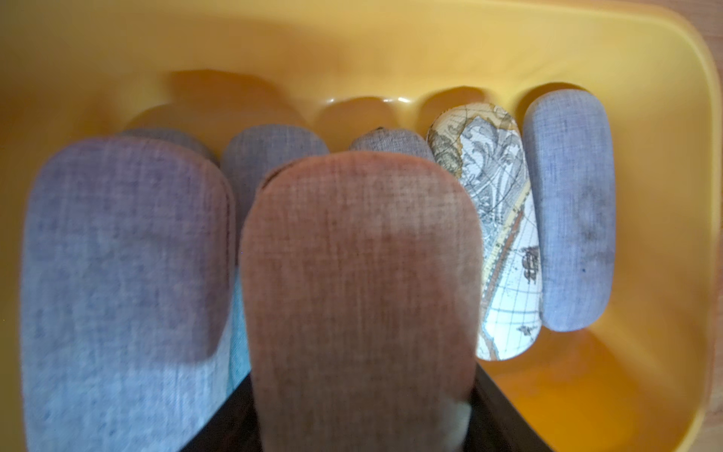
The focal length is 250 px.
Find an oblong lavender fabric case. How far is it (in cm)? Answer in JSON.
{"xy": [566, 137], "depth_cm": 16.5}
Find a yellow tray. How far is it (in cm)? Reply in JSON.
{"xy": [345, 68], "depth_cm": 13.5}
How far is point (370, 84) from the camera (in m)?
0.149
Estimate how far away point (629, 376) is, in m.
0.184
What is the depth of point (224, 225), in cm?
9.9
